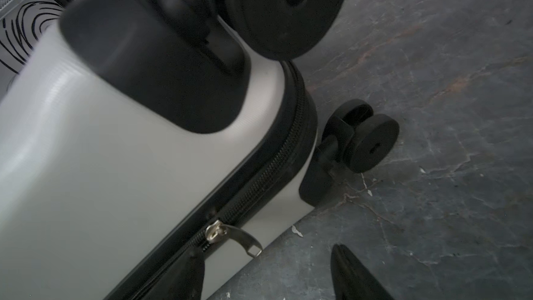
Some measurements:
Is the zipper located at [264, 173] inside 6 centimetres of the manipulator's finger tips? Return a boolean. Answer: true
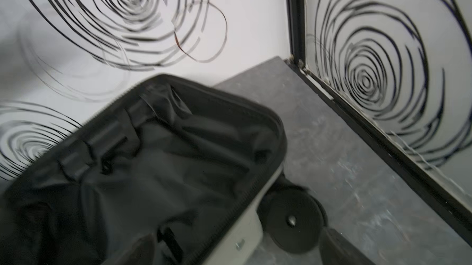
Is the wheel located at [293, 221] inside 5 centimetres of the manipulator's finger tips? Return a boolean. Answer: false
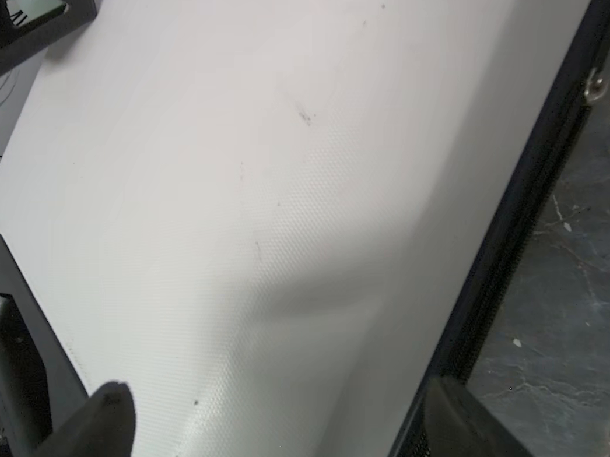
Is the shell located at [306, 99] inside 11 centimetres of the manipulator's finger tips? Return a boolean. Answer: true
